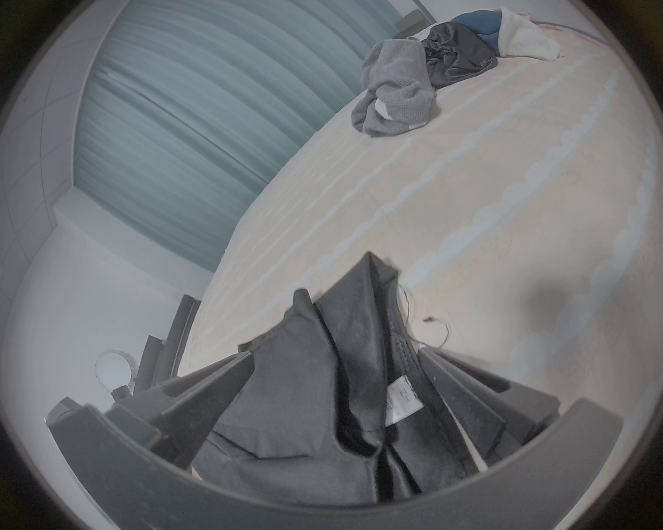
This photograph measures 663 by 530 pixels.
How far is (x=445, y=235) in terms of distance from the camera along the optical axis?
0.111 meters

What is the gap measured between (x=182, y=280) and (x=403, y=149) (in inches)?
103.50

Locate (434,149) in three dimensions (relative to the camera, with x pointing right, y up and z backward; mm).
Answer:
(112, 125, -155)

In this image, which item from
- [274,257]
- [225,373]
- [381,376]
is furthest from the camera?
[274,257]

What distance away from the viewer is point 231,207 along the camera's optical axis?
149.8 cm

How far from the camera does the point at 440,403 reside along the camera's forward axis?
0.218ft

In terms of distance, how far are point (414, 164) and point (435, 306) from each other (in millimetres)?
153

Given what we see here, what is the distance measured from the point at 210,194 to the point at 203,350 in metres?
1.467

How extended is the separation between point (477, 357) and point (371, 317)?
6.7 centimetres

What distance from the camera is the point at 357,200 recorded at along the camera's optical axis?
21.1 cm

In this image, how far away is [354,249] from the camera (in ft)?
0.567

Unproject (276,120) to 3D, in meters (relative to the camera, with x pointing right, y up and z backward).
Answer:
(-0.389, 1.041, -1.036)

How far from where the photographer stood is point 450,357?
76mm

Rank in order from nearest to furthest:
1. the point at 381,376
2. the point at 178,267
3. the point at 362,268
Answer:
the point at 381,376, the point at 362,268, the point at 178,267

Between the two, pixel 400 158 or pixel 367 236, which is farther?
pixel 400 158

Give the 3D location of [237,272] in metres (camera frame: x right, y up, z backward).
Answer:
(-0.288, -0.023, -0.513)

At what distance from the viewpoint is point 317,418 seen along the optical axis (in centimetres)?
10.7

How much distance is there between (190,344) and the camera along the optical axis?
2.118 ft

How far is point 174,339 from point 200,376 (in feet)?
7.698

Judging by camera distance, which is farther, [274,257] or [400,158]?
[274,257]

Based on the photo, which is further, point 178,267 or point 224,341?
point 178,267

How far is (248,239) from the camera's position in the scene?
61.6 cm

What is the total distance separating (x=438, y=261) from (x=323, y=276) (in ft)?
0.378
